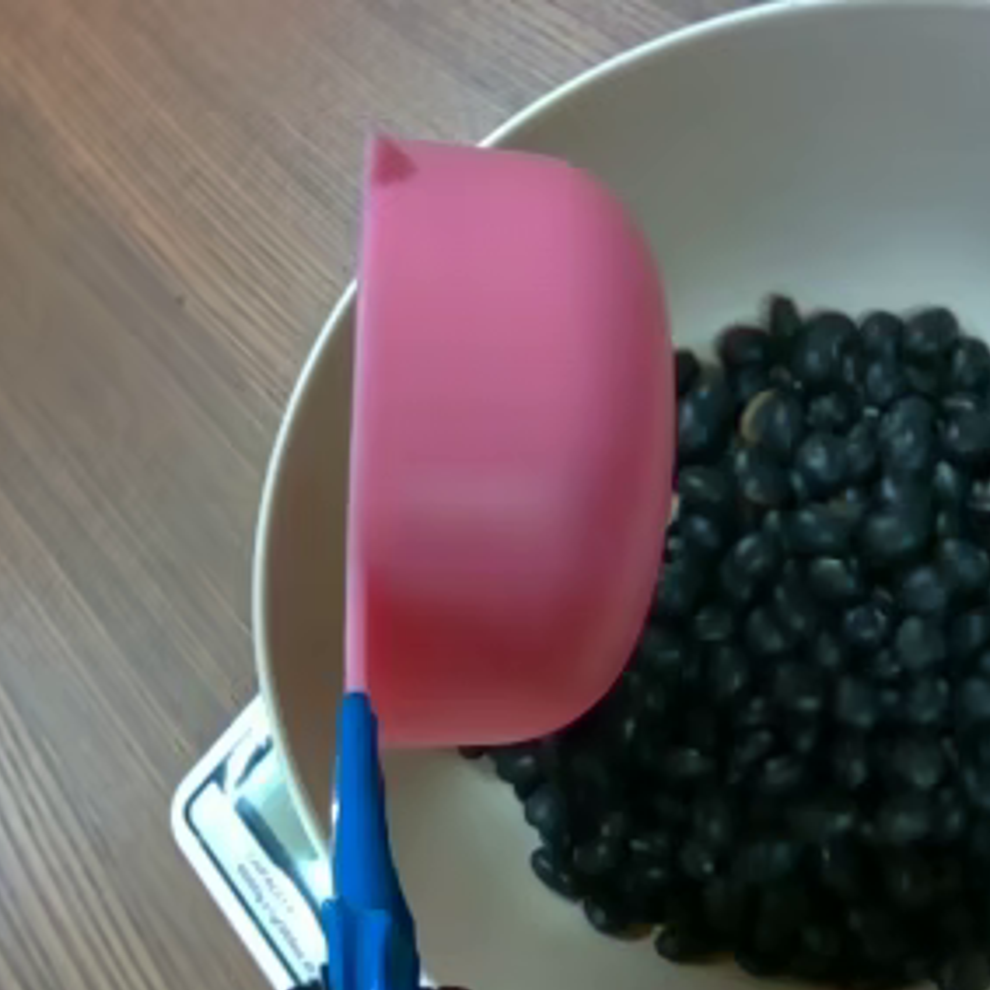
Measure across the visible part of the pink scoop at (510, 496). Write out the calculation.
True span ≈ 7.2 cm
Edges: (500, 744), (525, 153)
Span in pixels = √((525 − 500)² + (744 − 153)²) = 592 px
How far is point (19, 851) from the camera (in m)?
0.33
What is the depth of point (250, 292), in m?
0.33
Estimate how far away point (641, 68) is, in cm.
18.0
